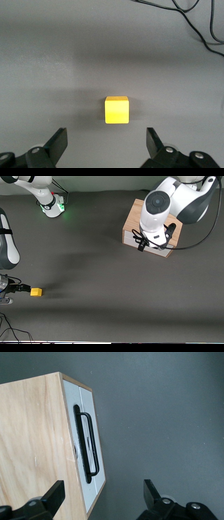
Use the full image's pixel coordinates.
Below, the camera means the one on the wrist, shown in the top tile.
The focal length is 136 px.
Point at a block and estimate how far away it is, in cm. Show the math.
Pixel: (117, 110)
Endpoints: (104, 110), (129, 110)
Span in the image = 129 - 104 = 25 px
Actual span ≈ 5.1 cm
Depth = focal length * actual span / span in the image = 136 * 5.1 / 25 = 27.7 cm
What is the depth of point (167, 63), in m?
0.32
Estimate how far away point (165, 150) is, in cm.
10.4
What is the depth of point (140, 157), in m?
0.35
